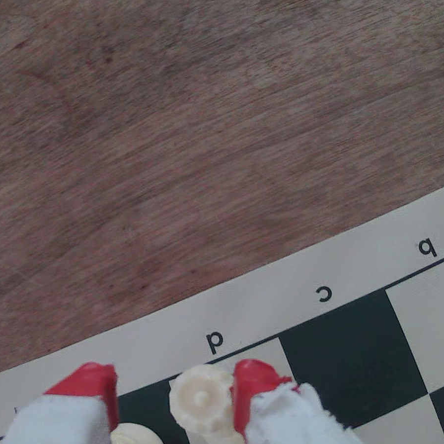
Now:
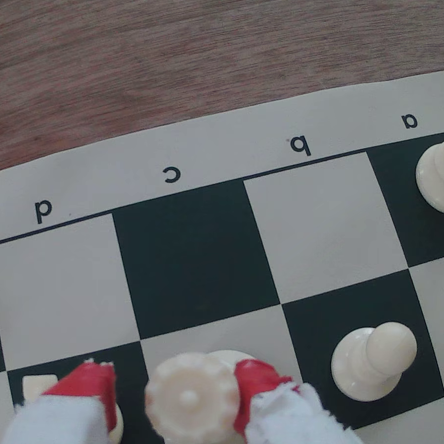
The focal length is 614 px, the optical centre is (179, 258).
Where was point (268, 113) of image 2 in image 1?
[396, 221]
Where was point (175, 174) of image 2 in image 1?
[327, 293]
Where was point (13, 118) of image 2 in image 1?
[165, 254]
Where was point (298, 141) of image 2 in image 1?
[424, 244]
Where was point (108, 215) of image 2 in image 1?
[276, 339]
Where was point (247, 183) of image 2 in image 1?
[389, 291]
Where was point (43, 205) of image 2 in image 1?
[214, 336]
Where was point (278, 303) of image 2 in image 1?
[426, 393]
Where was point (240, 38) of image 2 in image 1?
[358, 147]
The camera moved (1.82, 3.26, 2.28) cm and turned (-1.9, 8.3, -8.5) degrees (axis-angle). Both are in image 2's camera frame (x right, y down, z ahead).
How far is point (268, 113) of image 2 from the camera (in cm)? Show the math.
Match in image 1: (396, 221)
Lens distortion: too large to triangulate
Estimated depth ~ 17.3 cm
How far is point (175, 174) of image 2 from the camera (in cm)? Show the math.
Match in image 1: (327, 293)
Lens distortion: too large to triangulate
Estimated depth ~ 16.9 cm
